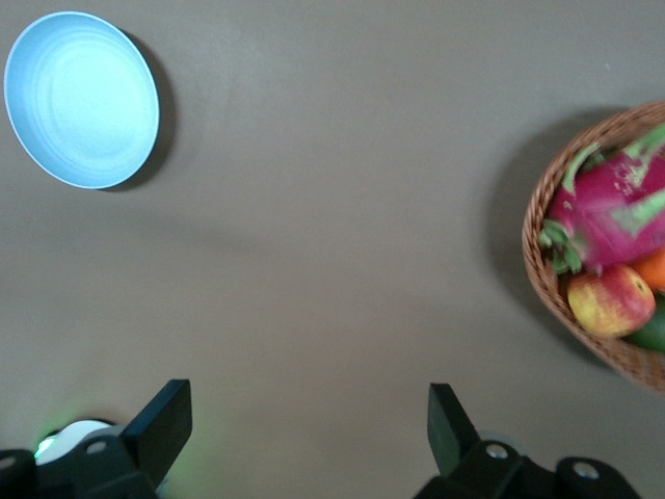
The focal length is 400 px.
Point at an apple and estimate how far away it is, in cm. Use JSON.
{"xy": [611, 298], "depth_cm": 38.4}
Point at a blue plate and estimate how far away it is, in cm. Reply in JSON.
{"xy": [81, 100], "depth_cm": 49.1}
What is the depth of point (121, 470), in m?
0.092
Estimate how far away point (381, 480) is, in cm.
57.6
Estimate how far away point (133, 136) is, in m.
0.491
